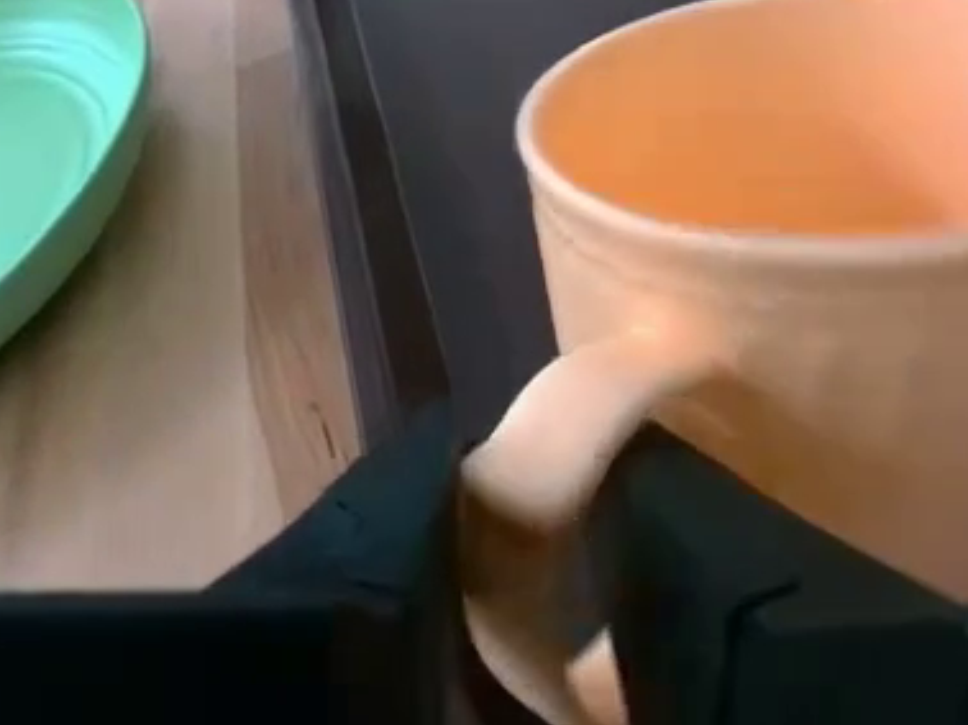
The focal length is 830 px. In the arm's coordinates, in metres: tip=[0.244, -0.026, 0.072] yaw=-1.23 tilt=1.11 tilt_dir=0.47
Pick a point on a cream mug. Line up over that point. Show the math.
Cream mug: at (879, 172)
Spot straight below the gripper: (607, 654)
Error right in the picture ≈ 0.062 m
Error up in the picture ≈ 0.053 m
Picture right, in the arm's axes = (cos(yaw), sin(yaw)) = (cos(-1.23), sin(-1.23)) = (0.334, -0.942)
Picture up, in the arm's axes = (-sin(yaw), cos(yaw)) = (0.942, 0.334)
Move = error right × picture right + error up × picture up = 0.062 × (0.334, -0.942) + 0.053 × (0.942, 0.334) = (0.071, -0.041) m
New position = tip + move = (0.244, -0.026) + (0.071, -0.041) = (0.315, -0.067) m
Distance to move = √(0.071² + (-0.041)²) = 0.082 m
Lined up before the move (within 0.02 m)? 0.082 ≥ 0.02, so no
